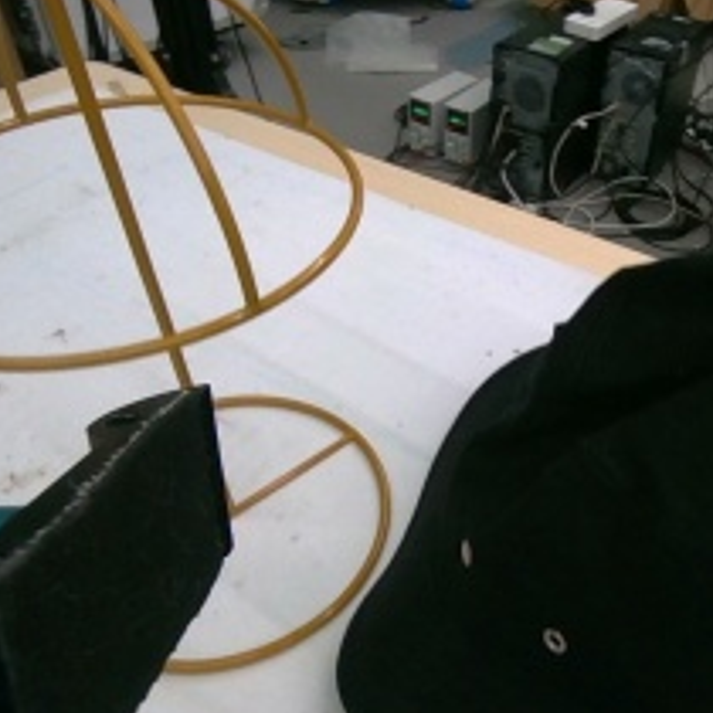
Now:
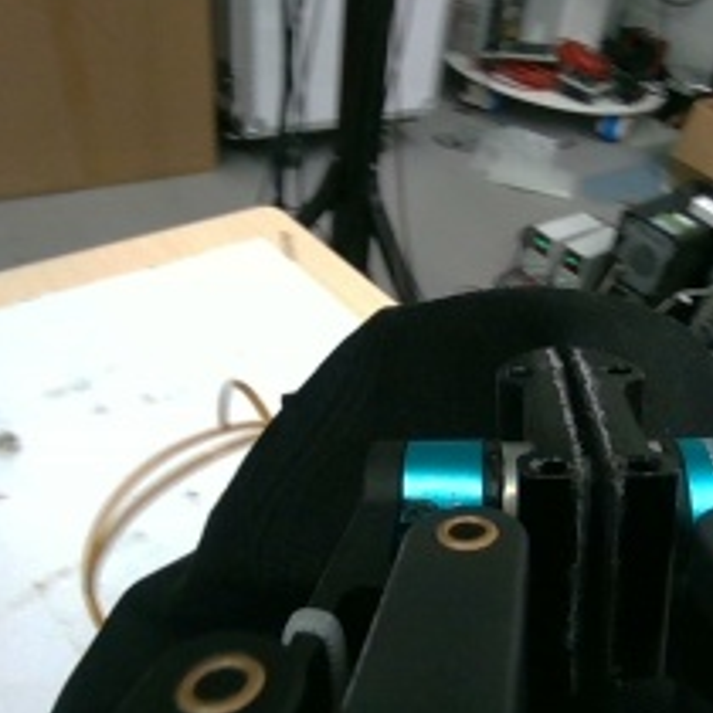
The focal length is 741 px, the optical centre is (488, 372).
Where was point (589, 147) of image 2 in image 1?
[443, 18]
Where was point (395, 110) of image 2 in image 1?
[225, 16]
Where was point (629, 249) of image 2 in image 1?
[512, 85]
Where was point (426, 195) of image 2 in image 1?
[285, 99]
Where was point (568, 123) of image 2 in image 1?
[416, 0]
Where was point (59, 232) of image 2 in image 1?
out of view
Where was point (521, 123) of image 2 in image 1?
[366, 9]
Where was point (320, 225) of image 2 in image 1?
hidden
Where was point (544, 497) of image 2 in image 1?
moved
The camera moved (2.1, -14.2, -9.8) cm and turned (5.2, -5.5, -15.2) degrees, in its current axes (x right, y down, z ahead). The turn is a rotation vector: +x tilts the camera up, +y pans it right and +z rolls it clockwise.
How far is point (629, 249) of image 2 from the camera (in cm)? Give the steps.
Match in image 1: (512, 85)
Lens distortion: small
Without the rotation = (512, 85) rotated by (-5.2, 5.5, 15.2) degrees = (646, 181)
Disparity in y = 181 - 249 = -68 px
Pixels from centre = 181 - 372 = -191 px
Depth = (focal length * move down - pixels from centre * move ahead) / disparity = (741 * (-14.2) - (-191) * (-9.8)) / (-68) = (-10522.2 - 1871.8) / (-68) = -12394 / (-68) = 182.3 cm
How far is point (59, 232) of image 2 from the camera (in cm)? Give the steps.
Match in image 1: out of view, so can't triangulate
Depth by eye: about 189.1 cm
